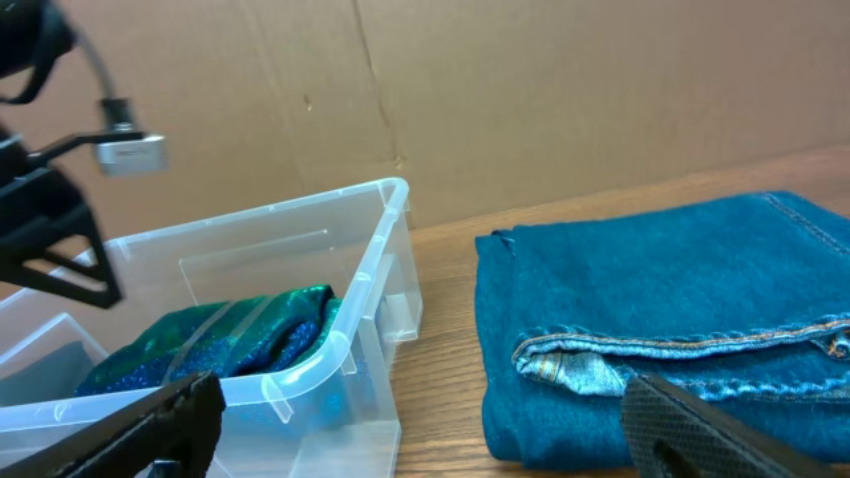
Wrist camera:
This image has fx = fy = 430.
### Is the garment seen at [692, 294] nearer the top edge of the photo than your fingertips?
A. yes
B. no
A

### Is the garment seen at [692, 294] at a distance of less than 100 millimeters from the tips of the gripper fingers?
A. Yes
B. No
B

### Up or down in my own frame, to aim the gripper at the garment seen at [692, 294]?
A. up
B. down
B

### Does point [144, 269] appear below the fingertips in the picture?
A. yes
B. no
B

